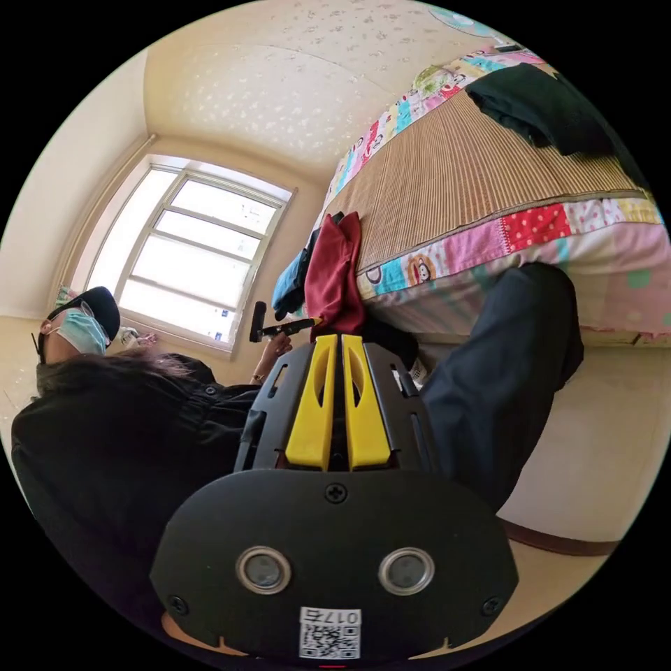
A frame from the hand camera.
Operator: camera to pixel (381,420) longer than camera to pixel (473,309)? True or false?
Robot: false
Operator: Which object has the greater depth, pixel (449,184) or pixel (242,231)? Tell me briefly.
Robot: Looks like pixel (242,231).
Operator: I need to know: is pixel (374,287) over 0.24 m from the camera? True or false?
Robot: true
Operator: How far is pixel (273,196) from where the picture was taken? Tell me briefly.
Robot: Around 1.981 m.
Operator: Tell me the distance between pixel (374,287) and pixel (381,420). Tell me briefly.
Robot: approx 0.526 m
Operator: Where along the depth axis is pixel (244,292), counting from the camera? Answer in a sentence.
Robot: It's 1.852 m away.
